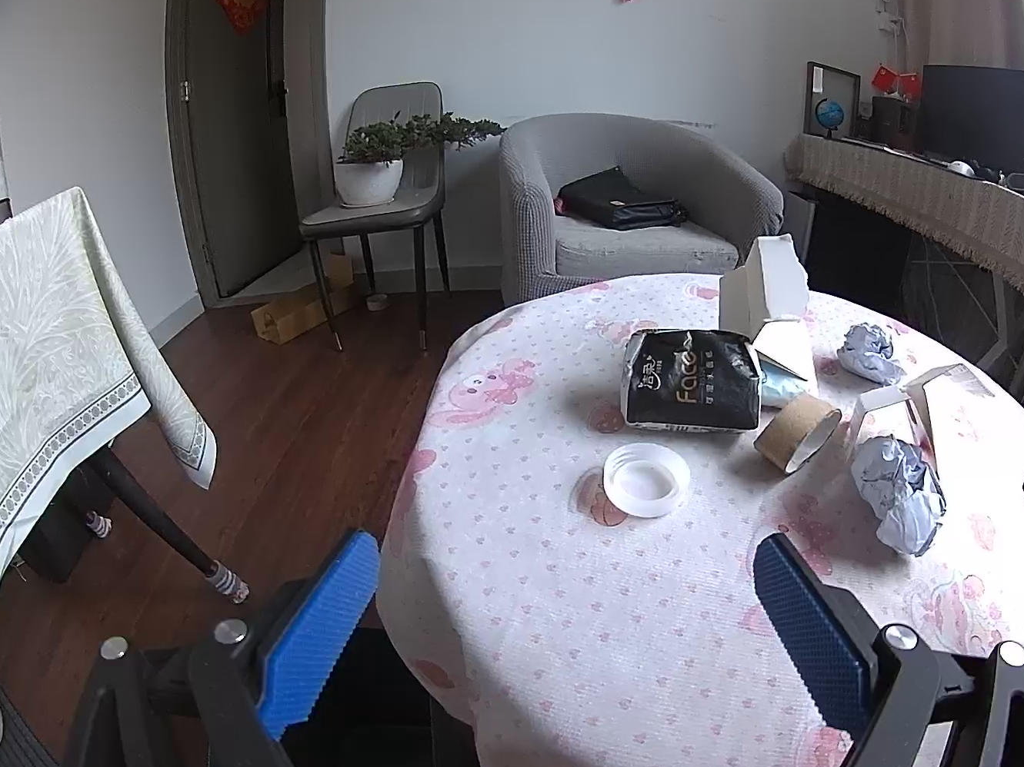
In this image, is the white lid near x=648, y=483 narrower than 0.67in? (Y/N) N
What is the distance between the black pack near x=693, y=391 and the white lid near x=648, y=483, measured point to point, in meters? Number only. 0.057
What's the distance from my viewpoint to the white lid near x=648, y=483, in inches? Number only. 8.5
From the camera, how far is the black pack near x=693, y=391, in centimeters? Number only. 24.0
